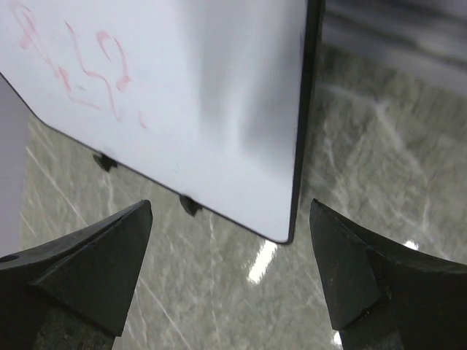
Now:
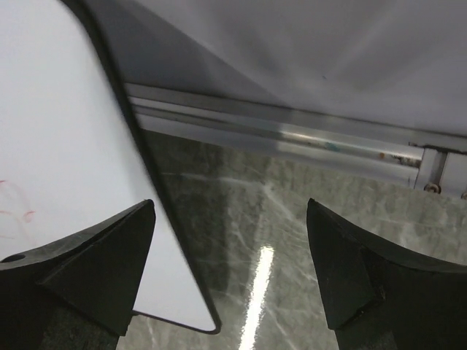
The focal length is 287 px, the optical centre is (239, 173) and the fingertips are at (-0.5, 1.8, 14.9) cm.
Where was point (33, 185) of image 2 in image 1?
[137, 46]
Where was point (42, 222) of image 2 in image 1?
[136, 95]
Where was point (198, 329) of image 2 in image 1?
[266, 236]
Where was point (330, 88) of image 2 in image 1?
out of view
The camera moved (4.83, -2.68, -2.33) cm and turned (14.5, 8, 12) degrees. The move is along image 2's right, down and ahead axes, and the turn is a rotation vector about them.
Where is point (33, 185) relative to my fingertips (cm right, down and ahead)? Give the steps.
Same point in image 1: (137, 46)
Lens distortion: small
Corrected for the turn = (137, 46) rotated by (-14.5, -8, -12) degrees = (81, 147)
Parallax in x = 81 - 33 = 48 px
Pixels from centre = 81 - 239 = -158 px
Depth = (focal length * move right - pixels from centre * move ahead) / parallax = (287 * 4.83 - (-158) * (-2.33)) / 48 = (1386.21 - 368.14) / 48 = 1018.07 / 48 = 21.2 cm
Right of the camera ≈ -15.4 cm
Down from the camera ≈ 0.9 cm
Offset = (right, down, depth) - fingertips = (-15.4, 0.9, 21.2) - (-0.5, 1.8, 14.9) = (-14.9, -0.9, 6.3) cm
Is that point where the fingertips would close? no
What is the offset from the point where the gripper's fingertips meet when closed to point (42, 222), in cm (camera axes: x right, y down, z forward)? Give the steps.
Same point in image 1: (136, 95)
Lens distortion: small
Corrected for the turn = (136, 95) rotated by (-14.5, -8, -12) degrees = (85, 195)
Parallax in x = 85 - 42 = 43 px
Pixels from centre = 85 - 239 = -154 px
Depth = (focal length * move right - pixels from centre * move ahead) / parallax = (287 * 4.83 - (-154) * (-2.33)) / 43 = (1386.21 - 358.82) / 43 = 1027.39 / 43 = 23.9 cm
Right of the camera ≈ -16.6 cm
Down from the camera ≈ 4.2 cm
Offset = (right, down, depth) - fingertips = (-16.6, 4.2, 23.9) - (-0.5, 1.8, 14.9) = (-16.1, 2.4, 9.0) cm
Is that point where the fingertips would close? no
